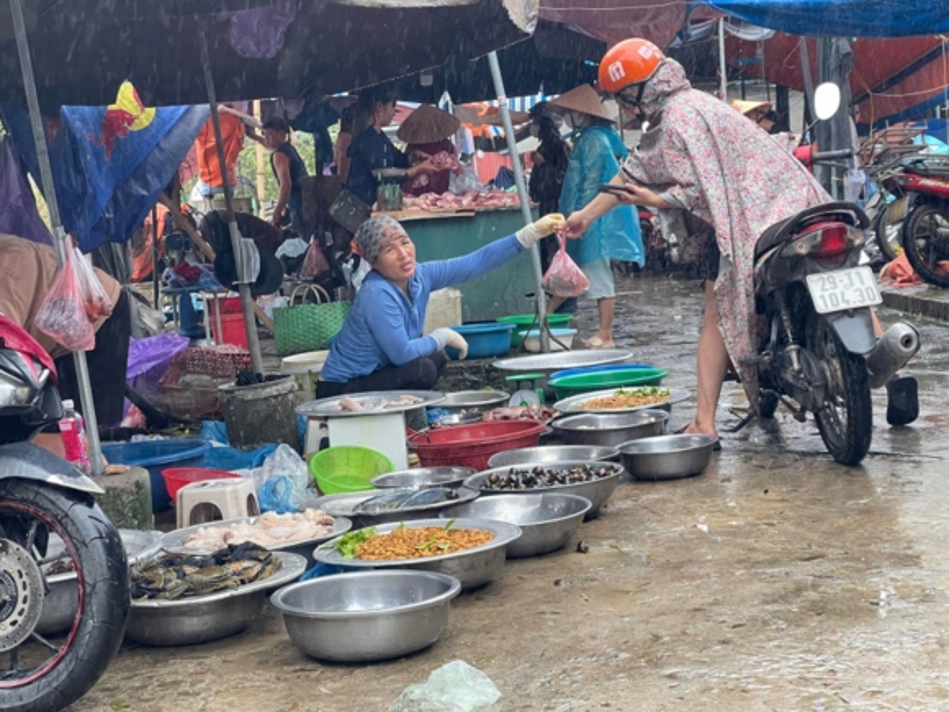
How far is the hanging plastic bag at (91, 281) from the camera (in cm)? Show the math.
Endpoints: (75, 247), (96, 320)
Actual size ≈ 30.6 cm
Apparent size = √((96 - 75)² + (320 - 247)²) = 76 px
Focal length ≈ 1200 px
Depth = focal length · actual size / apparent size = 1200 · 30.6 / 76 = 483.2 cm
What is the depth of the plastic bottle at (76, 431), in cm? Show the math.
Endpoints: (66, 400), (79, 468)
Actual size ≈ 27.3 cm
Apparent size = √((79 - 66)² + (468 - 400)²) = 69 px
Depth = focal length · actual size / apparent size = 1200 · 27.3 / 69 = 474.8 cm
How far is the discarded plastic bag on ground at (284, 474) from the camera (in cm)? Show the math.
Endpoints: (284, 443), (284, 512)
Actual size ≈ 31.9 cm
Apparent size = 512 - 443 = 69 px
Depth = focal length · actual size / apparent size = 1200 · 31.9 / 69 = 554.8 cm
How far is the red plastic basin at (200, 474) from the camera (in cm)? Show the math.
Endpoints: (168, 496), (235, 472)
Actual size ≈ 33.2 cm
Apparent size = √((235 - 168)² + (496 - 472)²) = 71 px
Depth = focal length · actual size / apparent size = 1200 · 33.2 / 71 = 561.1 cm
